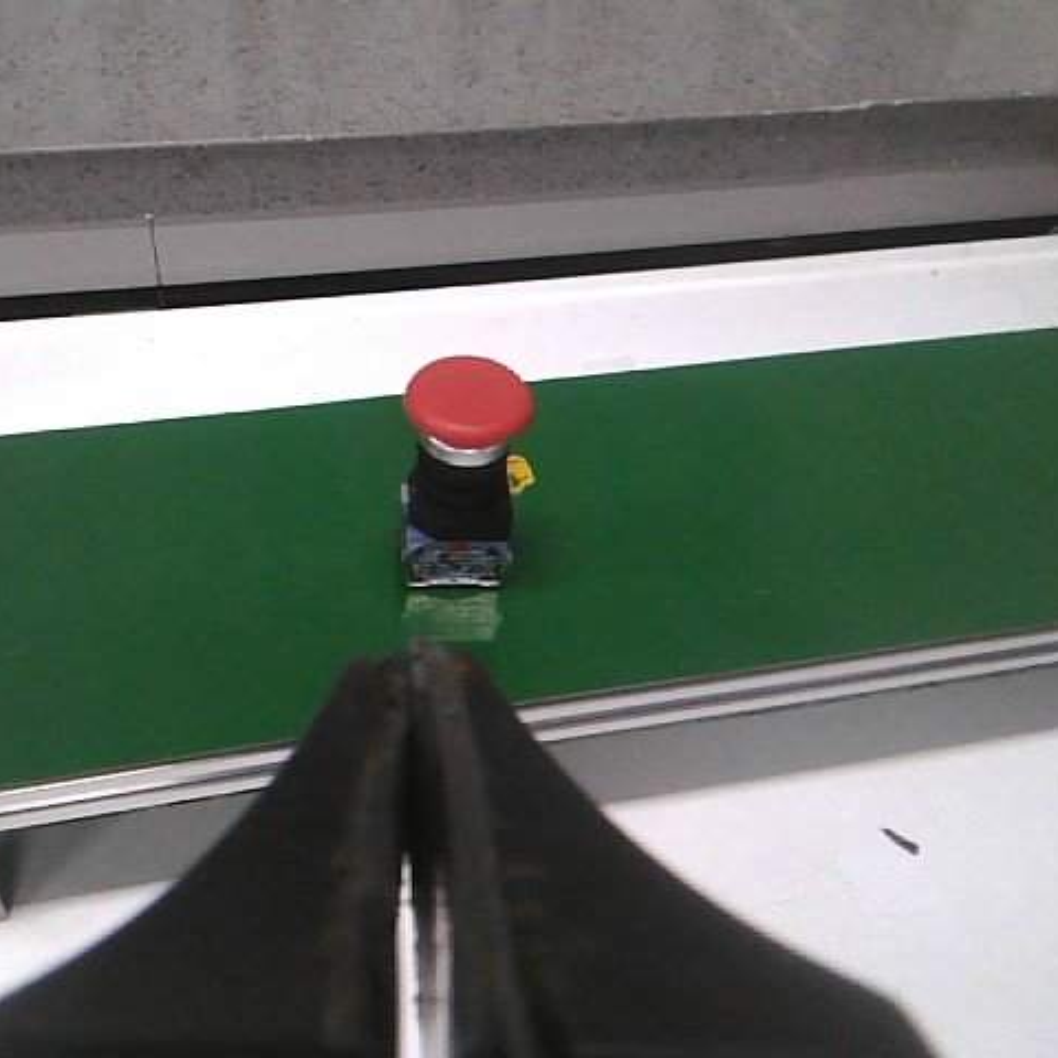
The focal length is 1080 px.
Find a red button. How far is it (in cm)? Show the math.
Location: (468, 402)
Endpoints: (404, 403), (532, 403)
Apparent span = 532 - 404 = 128 px
True span ≈ 3.7 cm
Distance from the camera = focal length × true span / apparent span = 1080 × 3.7 / 128 = 31.2 cm
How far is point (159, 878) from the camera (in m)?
0.36
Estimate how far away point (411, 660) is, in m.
0.12
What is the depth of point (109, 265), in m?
0.56
